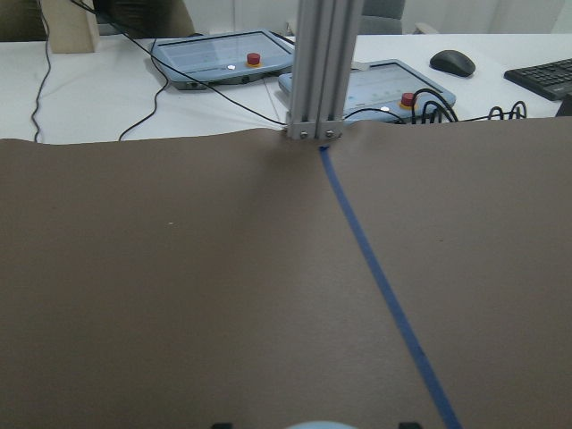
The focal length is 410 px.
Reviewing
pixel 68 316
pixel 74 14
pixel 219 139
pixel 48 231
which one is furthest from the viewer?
pixel 74 14

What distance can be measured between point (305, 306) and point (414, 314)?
8.3cm

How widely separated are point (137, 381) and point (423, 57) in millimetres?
992

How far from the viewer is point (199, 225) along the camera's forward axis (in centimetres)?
37.8

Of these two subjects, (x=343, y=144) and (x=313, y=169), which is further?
(x=343, y=144)

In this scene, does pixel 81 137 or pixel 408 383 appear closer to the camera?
pixel 408 383

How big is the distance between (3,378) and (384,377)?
24.5 centimetres

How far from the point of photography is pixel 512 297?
0.34 meters

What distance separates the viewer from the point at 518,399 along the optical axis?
0.881 ft

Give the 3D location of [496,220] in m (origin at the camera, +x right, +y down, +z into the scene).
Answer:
(0.207, 0.004, 0.408)

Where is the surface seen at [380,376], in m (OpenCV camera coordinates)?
(0.063, 0.107, 0.275)

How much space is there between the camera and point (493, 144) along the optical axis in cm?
52.2

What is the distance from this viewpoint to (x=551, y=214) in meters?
0.42

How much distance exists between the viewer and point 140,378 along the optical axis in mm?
265

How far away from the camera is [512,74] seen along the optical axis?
3.026 ft

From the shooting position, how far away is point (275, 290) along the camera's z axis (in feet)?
1.07

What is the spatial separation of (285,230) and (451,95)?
57.0cm

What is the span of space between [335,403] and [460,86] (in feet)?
2.71

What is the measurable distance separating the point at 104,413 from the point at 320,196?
0.870 ft

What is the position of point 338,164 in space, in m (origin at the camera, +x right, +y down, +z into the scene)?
(0.059, -0.059, 0.468)

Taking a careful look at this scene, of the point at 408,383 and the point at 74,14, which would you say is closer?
the point at 408,383

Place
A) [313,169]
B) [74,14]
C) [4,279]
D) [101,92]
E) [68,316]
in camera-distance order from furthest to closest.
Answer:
[74,14] > [101,92] > [313,169] > [4,279] > [68,316]

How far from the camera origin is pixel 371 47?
104.1cm
